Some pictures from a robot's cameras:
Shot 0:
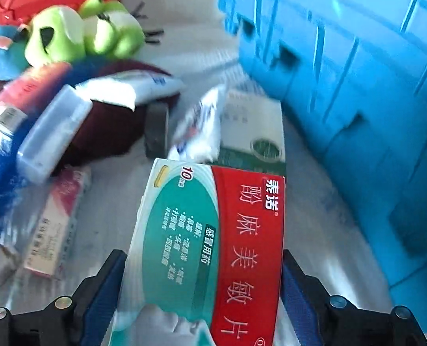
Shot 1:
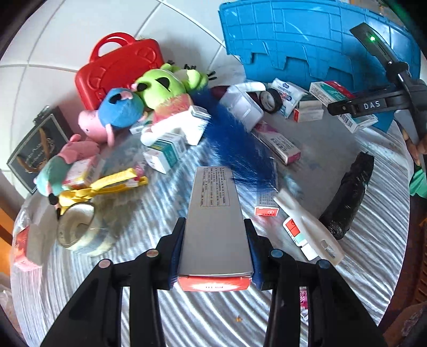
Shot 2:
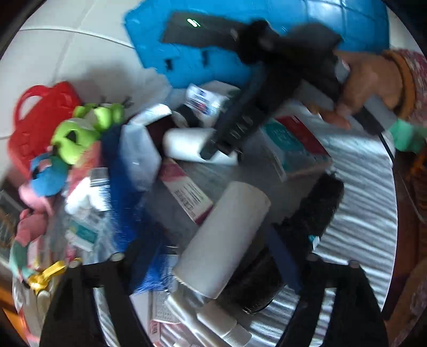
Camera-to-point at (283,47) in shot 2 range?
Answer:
0.062 metres
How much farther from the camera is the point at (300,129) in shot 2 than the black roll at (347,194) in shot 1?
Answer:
0.059 metres
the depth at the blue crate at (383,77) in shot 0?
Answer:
0.124 metres
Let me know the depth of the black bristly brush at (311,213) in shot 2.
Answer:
0.123 metres
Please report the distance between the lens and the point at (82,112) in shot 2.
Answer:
0.290 metres
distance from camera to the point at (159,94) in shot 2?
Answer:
0.456 metres
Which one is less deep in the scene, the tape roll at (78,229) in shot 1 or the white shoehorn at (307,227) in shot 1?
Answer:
the white shoehorn
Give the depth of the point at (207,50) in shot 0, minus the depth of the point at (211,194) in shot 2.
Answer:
0.262 metres
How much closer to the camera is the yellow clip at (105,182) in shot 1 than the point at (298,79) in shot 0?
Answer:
0.076 metres
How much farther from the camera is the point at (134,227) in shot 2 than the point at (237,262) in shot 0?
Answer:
0.047 metres
